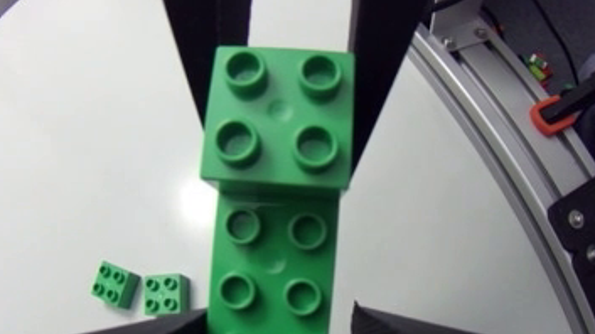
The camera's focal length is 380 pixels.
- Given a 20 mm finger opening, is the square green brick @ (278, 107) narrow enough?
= no
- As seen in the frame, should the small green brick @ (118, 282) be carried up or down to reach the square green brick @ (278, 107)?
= up
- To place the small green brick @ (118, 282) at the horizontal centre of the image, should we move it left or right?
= right
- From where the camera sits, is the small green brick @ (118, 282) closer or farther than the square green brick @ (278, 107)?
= farther
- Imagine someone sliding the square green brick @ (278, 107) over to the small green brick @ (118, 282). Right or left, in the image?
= left
